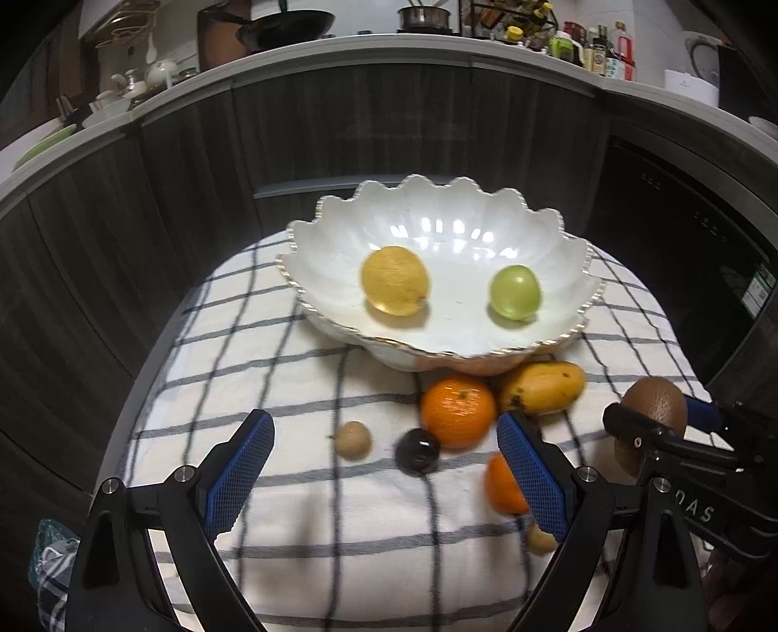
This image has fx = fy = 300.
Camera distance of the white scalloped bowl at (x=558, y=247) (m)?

0.268 m.

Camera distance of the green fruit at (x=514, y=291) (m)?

0.228 m.

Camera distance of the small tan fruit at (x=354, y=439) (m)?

0.175 m.

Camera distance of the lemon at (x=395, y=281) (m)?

0.228 m.

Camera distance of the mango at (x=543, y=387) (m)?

0.170 m.

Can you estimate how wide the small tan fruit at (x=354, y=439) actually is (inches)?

1.0 in.

